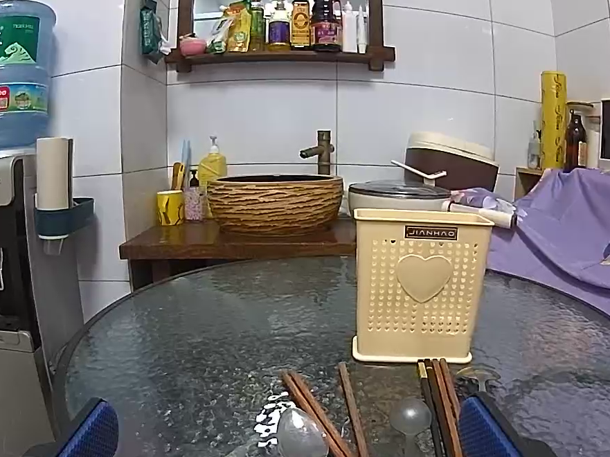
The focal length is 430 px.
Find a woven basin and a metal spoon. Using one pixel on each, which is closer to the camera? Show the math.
Woven basin: pixel (261, 205), depth ≈ 104.3 cm
Metal spoon: pixel (303, 449), depth ≈ 29.5 cm
Depths: 29.5 < 104.3
Closer to the camera: metal spoon
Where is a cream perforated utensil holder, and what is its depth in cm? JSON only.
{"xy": [419, 262], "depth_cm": 40.7}
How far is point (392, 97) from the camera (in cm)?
135.9
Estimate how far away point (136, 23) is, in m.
1.012
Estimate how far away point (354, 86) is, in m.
1.352
